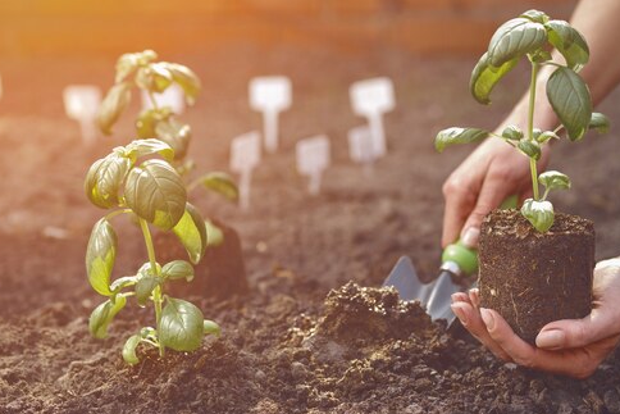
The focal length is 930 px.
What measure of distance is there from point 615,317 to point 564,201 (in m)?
1.96

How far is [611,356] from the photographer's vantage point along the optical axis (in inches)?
87.0

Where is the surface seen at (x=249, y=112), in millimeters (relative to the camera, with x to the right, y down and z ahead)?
(-365, -569, 5583)

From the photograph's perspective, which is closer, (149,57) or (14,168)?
(149,57)

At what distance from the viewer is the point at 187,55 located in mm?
6639

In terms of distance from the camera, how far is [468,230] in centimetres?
223

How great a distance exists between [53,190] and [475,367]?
2.60 m

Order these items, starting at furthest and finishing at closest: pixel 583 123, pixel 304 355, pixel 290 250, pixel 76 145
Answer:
pixel 76 145, pixel 290 250, pixel 304 355, pixel 583 123

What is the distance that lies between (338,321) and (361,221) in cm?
156

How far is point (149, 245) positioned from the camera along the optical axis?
1.93m

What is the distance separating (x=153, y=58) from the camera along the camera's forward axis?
245cm

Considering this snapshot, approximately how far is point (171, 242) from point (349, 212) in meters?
1.42

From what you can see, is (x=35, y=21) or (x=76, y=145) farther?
(x=35, y=21)

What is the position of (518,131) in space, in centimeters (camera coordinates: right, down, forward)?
(42, -15, 185)

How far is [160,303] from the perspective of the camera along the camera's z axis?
204 cm

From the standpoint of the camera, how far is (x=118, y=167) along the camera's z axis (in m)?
1.84

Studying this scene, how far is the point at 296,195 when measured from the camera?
4.11 metres

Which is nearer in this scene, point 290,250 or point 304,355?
point 304,355

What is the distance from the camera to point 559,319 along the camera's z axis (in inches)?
74.4

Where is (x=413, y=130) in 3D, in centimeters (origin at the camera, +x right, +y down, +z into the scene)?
(57, -43, 513)

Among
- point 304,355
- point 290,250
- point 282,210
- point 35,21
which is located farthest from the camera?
point 35,21

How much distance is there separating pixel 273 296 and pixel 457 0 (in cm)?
393

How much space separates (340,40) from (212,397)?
4795 mm
